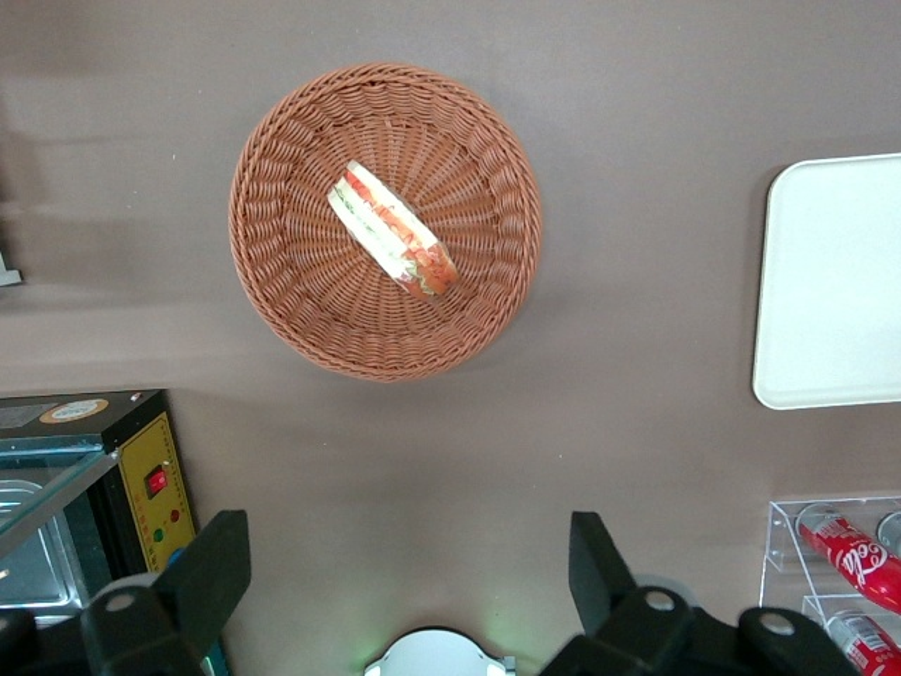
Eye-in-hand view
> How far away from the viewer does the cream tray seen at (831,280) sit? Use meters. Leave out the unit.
0.571
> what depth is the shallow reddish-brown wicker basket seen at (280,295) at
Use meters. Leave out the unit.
0.553
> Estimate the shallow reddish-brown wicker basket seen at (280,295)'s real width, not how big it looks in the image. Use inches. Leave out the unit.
11.5
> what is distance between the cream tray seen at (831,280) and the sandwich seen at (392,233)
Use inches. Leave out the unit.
18.2
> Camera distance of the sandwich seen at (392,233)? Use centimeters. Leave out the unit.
46.8
